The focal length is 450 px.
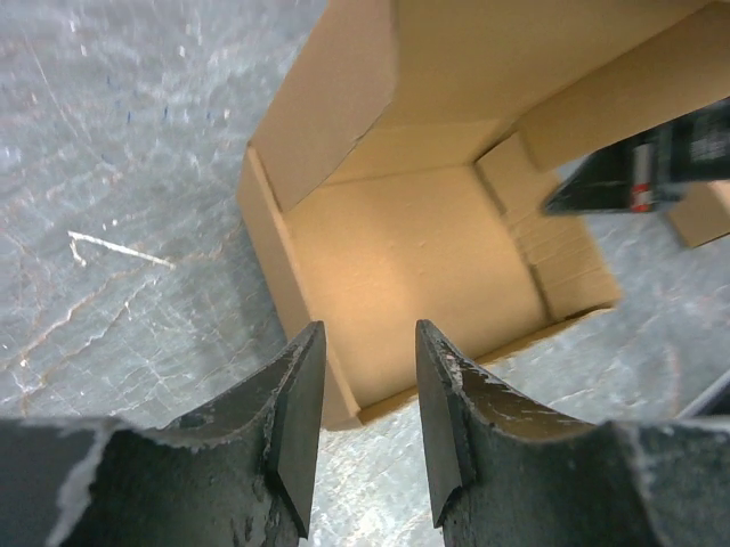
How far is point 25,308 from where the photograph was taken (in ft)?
0.88

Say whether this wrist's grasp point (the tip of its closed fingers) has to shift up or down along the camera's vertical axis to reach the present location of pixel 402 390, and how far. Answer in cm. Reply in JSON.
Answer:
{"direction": "down", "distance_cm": 6.7}

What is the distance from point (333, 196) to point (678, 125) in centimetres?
25.8

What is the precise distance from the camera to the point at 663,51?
0.27 meters

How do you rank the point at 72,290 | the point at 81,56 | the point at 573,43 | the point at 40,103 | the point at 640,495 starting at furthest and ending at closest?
1. the point at 81,56
2. the point at 40,103
3. the point at 72,290
4. the point at 573,43
5. the point at 640,495

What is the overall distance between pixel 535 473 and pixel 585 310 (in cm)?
38.0

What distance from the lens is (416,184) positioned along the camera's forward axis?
0.40 metres

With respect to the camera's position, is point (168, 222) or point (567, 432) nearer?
point (567, 432)

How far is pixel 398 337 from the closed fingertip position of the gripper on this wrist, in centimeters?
19.9

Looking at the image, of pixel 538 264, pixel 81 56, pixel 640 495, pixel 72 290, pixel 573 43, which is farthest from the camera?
pixel 538 264

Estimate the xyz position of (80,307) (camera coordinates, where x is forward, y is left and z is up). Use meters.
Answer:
(0.280, 0.185, -0.022)

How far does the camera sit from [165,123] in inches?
13.65

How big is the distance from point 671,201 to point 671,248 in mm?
230

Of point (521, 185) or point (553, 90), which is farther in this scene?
point (521, 185)

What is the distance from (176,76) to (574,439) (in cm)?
41.2

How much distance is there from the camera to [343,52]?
7.63 inches

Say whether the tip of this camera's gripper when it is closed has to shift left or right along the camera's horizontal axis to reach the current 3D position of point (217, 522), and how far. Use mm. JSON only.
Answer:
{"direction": "left", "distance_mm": 17}

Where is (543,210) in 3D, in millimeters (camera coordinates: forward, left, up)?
(397, -154, 56)

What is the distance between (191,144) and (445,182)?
22.1 centimetres

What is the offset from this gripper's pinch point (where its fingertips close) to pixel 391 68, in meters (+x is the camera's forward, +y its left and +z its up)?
(0.027, -0.010, 0.101)

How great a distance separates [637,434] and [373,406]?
11.05 inches

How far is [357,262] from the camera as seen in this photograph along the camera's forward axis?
0.35 meters

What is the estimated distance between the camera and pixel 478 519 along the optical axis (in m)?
0.07

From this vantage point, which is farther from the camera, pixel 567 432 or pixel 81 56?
pixel 81 56

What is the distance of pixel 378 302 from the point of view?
1.134ft

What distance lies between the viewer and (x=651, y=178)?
1.053 feet

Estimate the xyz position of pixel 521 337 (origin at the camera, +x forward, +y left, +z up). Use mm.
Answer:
(389, -131, -57)
